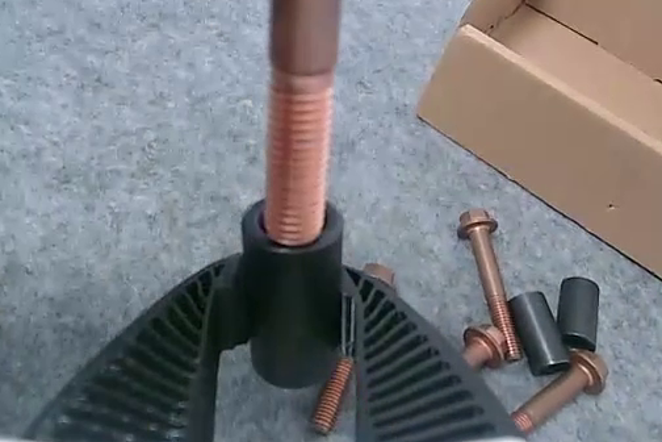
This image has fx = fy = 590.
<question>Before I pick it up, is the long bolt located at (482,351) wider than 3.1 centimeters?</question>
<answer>No.</answer>
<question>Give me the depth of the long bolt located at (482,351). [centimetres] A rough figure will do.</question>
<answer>About 26 centimeters.</answer>
